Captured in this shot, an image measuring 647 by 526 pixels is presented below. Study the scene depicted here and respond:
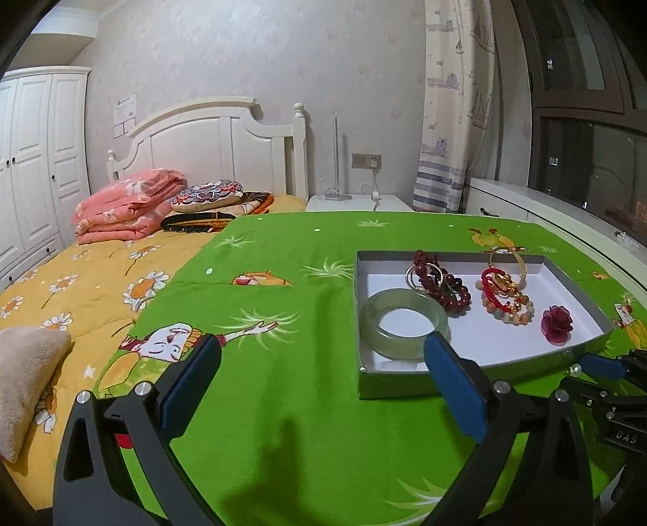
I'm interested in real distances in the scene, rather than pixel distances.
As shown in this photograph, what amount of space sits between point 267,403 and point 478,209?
1.02 metres

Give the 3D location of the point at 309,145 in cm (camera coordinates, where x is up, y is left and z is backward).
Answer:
(69.9, 7.7, -133.6)

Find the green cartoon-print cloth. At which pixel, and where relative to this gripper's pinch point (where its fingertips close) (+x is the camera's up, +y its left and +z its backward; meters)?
[283,404], offset (-0.059, 0.026, -0.019)

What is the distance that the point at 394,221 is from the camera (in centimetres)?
47.8

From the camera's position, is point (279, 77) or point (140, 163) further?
point (140, 163)

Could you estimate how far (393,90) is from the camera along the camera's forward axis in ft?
3.80

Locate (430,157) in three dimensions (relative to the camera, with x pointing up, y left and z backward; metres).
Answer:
(0.537, -0.533, -1.073)

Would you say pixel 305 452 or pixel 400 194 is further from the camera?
pixel 400 194

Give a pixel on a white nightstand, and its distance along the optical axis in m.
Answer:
(356, 202), 1.267 m

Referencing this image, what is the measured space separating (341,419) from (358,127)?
4.804 ft

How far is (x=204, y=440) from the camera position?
0.12 m

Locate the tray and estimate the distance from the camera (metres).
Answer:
[404,384], 0.138 metres

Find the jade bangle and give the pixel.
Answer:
(404, 323)

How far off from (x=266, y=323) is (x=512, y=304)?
0.27 m

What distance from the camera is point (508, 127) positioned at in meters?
0.77

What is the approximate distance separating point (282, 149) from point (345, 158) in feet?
1.20

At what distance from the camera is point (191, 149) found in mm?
1299

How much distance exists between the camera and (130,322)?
1.483ft

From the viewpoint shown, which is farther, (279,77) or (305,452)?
(279,77)

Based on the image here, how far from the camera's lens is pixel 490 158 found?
0.85 meters

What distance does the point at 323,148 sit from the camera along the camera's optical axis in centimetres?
134.1

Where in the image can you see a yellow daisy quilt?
[81,291]
